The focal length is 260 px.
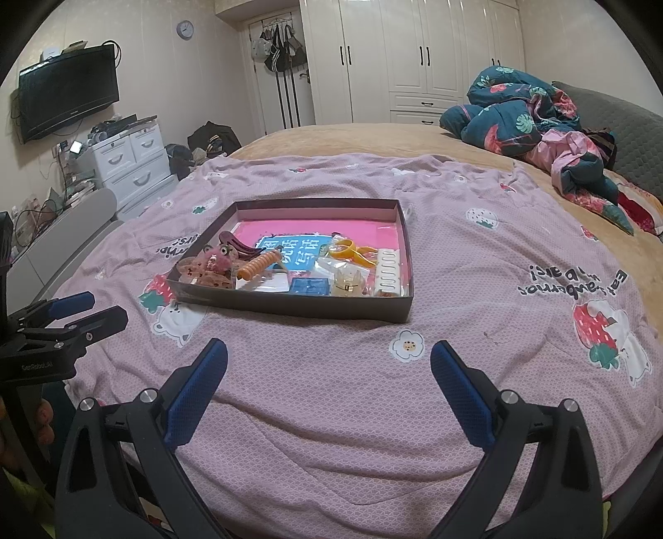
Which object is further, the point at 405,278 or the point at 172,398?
the point at 405,278

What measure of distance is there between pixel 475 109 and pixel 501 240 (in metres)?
1.114

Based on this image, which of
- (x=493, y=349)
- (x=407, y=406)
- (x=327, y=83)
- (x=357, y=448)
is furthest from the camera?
(x=327, y=83)

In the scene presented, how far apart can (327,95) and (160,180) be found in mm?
1867

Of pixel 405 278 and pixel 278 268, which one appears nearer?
pixel 405 278

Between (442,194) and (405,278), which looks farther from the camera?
(442,194)

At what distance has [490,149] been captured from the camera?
88.5 centimetres

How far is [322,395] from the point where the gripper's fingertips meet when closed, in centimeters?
9.7

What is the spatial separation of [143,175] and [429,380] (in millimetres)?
1694

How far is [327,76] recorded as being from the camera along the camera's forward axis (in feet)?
6.683

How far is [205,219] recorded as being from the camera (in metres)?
0.453

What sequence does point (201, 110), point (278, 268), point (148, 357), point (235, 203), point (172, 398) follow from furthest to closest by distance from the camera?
point (201, 110) → point (235, 203) → point (278, 268) → point (148, 357) → point (172, 398)

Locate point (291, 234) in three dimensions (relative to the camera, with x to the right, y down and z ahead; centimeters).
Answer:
(-6.0, -6.1, 40.6)

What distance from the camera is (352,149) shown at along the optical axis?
2.888 ft

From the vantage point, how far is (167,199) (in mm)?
595

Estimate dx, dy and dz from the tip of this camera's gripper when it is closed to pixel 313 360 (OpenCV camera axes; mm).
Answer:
(-16, 45, 99)

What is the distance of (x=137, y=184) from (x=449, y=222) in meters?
1.592

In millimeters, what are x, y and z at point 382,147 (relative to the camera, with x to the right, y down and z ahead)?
(208, -485, 887)

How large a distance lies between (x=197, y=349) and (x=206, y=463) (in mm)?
128

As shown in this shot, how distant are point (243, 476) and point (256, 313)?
17.5 centimetres

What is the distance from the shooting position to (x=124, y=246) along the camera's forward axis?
436mm

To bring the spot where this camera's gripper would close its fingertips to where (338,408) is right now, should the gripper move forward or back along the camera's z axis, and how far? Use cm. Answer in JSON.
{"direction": "forward", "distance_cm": 5.7}

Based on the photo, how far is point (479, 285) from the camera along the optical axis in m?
0.277

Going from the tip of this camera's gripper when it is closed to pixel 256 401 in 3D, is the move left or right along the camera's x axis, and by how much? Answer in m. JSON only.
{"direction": "left", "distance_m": 0.062}

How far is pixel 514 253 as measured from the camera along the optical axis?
29.9cm

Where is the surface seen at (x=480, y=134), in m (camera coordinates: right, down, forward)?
(0.705, -0.645, 0.900)

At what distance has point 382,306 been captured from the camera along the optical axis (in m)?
0.245
